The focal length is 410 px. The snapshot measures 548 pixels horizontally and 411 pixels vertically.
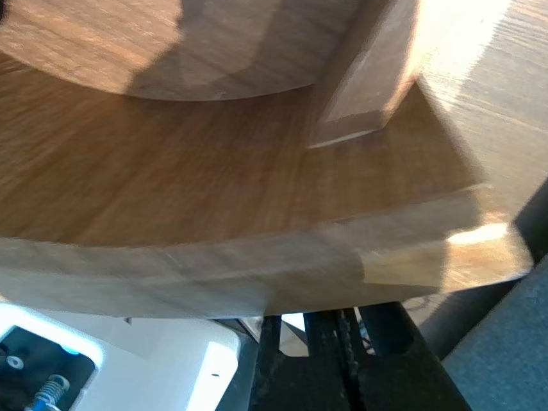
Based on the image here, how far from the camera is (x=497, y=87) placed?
26.69 inches

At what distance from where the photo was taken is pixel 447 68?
670mm

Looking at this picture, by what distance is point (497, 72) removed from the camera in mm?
669

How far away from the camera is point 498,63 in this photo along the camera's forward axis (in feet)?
2.176
